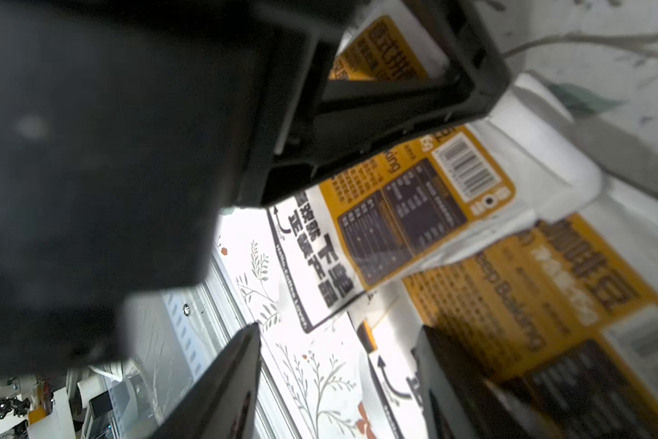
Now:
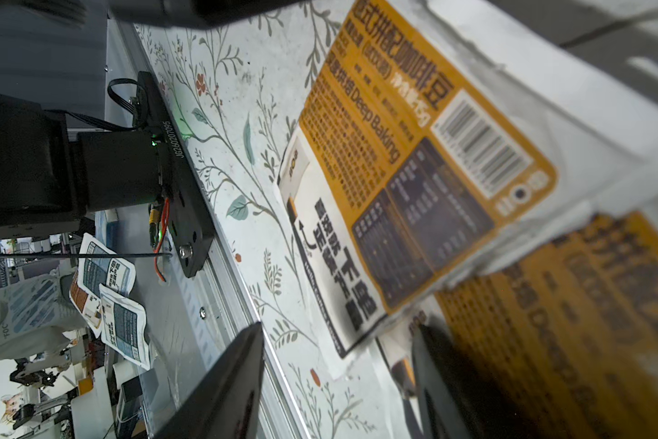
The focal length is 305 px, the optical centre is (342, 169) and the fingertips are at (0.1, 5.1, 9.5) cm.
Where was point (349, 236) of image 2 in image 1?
[333, 225]
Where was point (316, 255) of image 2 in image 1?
[290, 239]
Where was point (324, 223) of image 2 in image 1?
[303, 210]
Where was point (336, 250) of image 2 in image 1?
[314, 236]
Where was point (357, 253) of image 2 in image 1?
[340, 239]
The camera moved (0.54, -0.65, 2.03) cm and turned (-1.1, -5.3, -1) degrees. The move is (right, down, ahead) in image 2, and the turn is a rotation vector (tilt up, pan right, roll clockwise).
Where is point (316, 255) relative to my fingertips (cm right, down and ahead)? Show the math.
In image 1: (290, 239)
Lens distortion: small
Without the rotation = (290, 239) rotated by (1.1, 5.3, 1) degrees = (318, 231)
Disparity in y = 231 - 255 = -24 px
Pixels from centre = 231 - 169 = 62 px
Depth = (focal length * move down - pixels from centre * move ahead) / disparity = (305 * (-0.65) - 62 * 2.03) / (-24) = (-198.25 - 125.86) / (-24) = -324.11 / (-24) = 13.5 cm
Right of the camera: about -1.1 cm
Down from the camera: about 3.5 cm
From the fingertips = (right, down, depth) - fingertips = (-1.1, 3.5, 13.5) - (0.1, 5.1, 9.5) = (-1.2, -1.6, 4.0) cm
Between the fingers? no
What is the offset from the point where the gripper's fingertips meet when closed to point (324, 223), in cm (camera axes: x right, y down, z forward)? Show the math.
In image 1: (303, 210)
Lens distortion: small
Without the rotation = (303, 210) rotated by (1.1, 5.3, 1) degrees = (331, 203)
Disparity in y = 203 - 223 = -20 px
Pixels from centre = 203 - 169 = 34 px
Depth = (focal length * move down - pixels from centre * move ahead) / disparity = (305 * (-0.65) - 34 * 2.03) / (-20) = (-198.25 - 69.02) / (-20) = -267.27 / (-20) = 13.4 cm
Right of the camera: about -0.8 cm
Down from the camera: about 2.2 cm
From the fingertips = (right, down, depth) - fingertips = (-0.8, 2.2, 13.4) - (0.1, 5.1, 9.5) = (-0.9, -2.9, 3.9) cm
Between the fingers? no
